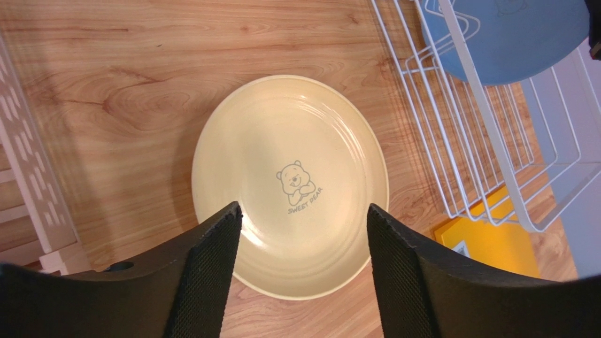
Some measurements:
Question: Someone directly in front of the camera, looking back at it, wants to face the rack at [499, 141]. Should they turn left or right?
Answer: left

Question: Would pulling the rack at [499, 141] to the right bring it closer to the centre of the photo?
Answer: no

